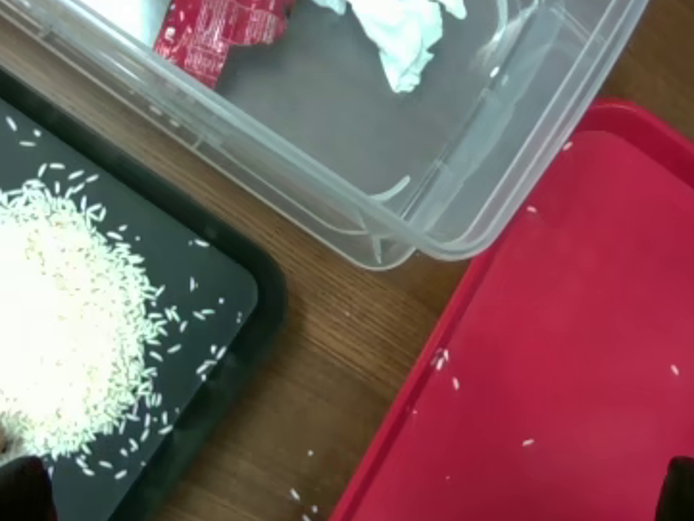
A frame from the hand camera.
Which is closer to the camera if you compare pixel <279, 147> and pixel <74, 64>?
Pixel <279, 147>
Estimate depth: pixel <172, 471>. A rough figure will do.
Approximately 29cm
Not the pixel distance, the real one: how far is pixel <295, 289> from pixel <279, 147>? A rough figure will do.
Approximately 12cm
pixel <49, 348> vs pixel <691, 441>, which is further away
Pixel <691, 441>
